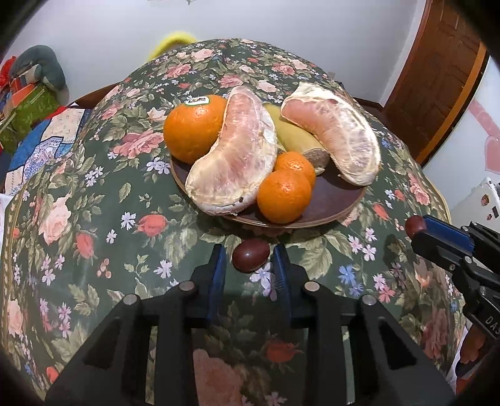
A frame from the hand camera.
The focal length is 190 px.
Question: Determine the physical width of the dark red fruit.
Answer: ~2.7 cm

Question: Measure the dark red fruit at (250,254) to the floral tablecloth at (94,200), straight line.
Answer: ~14.0 cm

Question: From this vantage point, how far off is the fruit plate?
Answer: ~14.4 cm

